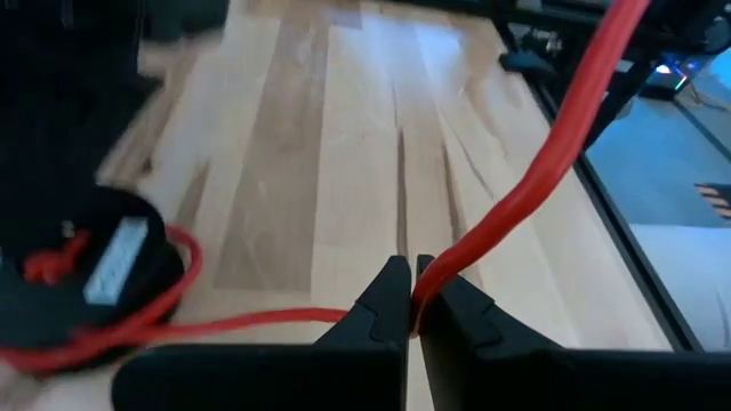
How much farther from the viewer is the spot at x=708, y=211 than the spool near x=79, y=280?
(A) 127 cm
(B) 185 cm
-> (A) 127 cm
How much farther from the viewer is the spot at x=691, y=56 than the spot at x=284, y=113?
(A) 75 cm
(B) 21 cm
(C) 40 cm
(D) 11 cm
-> (B) 21 cm
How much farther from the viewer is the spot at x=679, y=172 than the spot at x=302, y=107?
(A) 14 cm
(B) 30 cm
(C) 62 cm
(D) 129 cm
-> (D) 129 cm
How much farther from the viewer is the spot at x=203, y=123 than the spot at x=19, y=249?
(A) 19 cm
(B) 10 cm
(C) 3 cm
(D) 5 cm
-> (B) 10 cm
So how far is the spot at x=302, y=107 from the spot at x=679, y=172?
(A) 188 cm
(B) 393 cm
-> (A) 188 cm
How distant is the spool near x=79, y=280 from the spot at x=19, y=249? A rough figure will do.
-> 2 cm
